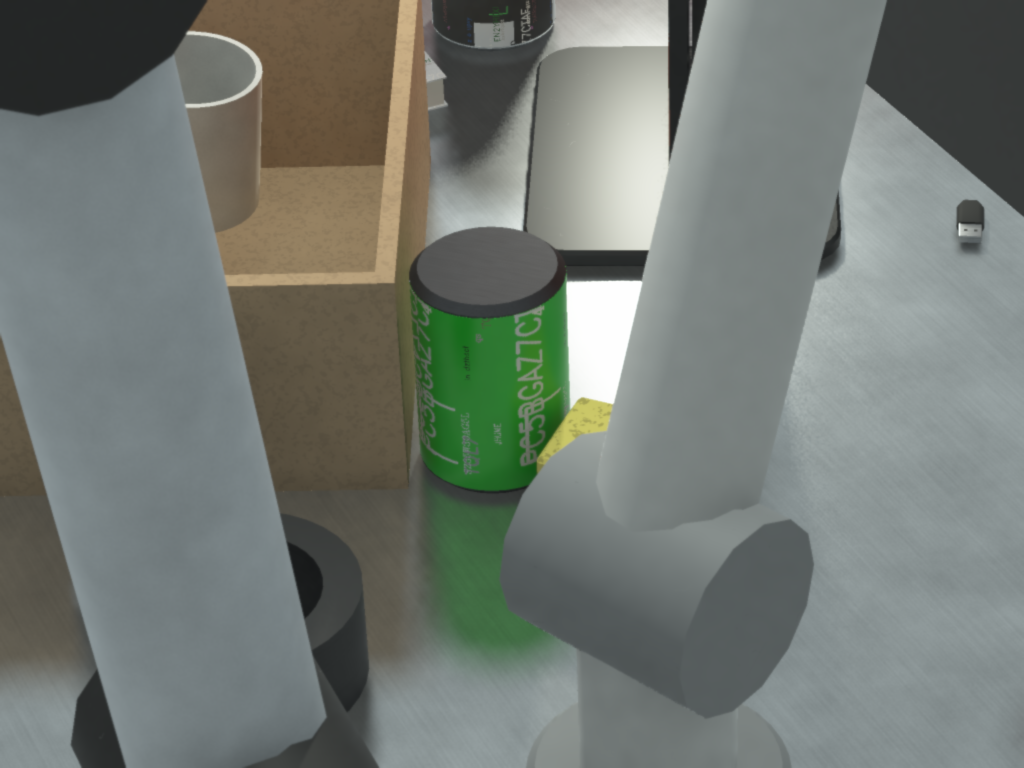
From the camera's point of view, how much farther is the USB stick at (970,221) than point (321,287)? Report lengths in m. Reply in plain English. 0.2 m farther.
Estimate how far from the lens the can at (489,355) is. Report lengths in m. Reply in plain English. 1.4 m or so.
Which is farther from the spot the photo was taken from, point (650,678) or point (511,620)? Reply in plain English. Point (511,620) lies farther out.
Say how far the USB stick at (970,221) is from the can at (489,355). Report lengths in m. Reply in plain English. That's roughly 0.3 m.
